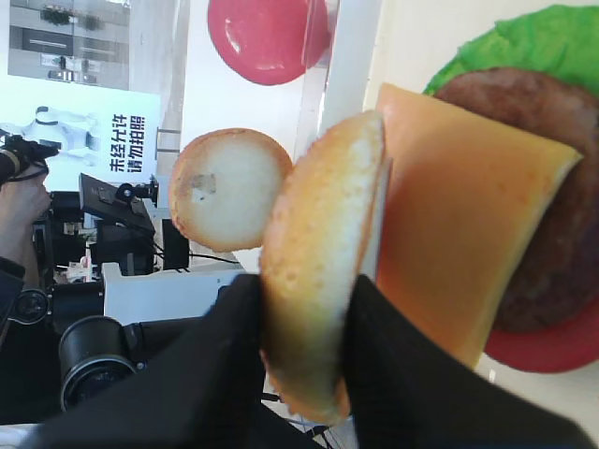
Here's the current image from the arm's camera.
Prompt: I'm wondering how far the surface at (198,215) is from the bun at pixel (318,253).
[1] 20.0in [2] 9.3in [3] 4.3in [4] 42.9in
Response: [2] 9.3in

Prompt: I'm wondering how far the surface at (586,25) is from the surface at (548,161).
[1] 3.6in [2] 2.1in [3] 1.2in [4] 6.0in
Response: [2] 2.1in

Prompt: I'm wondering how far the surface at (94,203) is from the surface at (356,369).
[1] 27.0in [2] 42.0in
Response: [2] 42.0in

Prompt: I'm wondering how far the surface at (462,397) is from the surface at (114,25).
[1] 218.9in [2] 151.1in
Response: [1] 218.9in

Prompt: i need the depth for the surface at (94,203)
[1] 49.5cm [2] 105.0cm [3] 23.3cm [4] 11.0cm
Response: [2] 105.0cm

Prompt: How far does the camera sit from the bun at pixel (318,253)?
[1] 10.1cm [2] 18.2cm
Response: [1] 10.1cm

